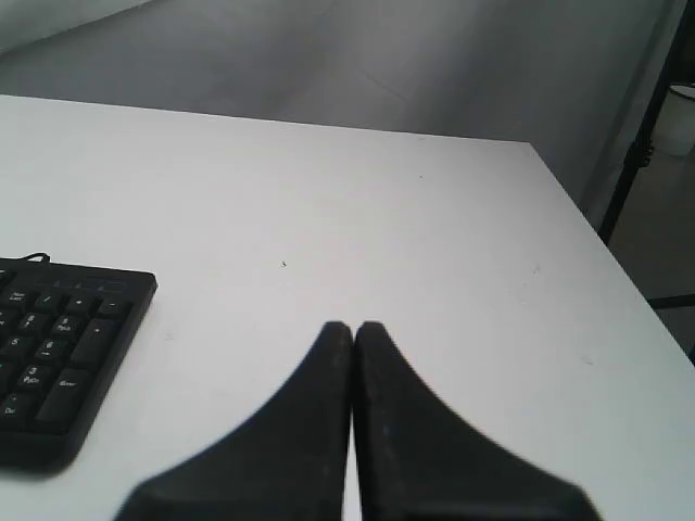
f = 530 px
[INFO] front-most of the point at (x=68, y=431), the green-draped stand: not in view
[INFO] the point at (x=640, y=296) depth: 0.444 m
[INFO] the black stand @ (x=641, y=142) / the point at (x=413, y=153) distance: 0.470 m
